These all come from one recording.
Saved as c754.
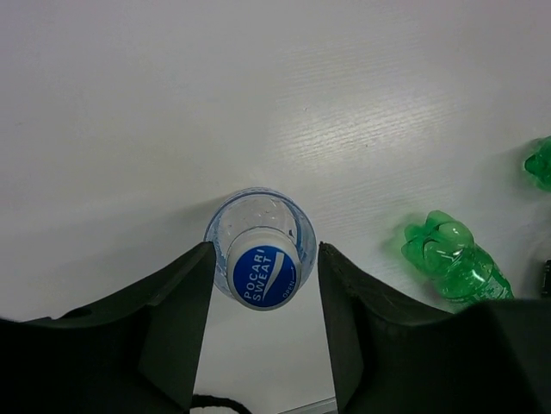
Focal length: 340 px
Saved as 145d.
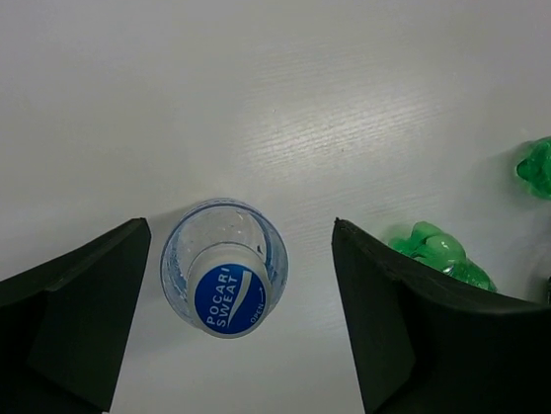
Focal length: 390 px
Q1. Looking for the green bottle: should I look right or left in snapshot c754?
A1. right

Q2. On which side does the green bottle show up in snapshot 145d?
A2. right

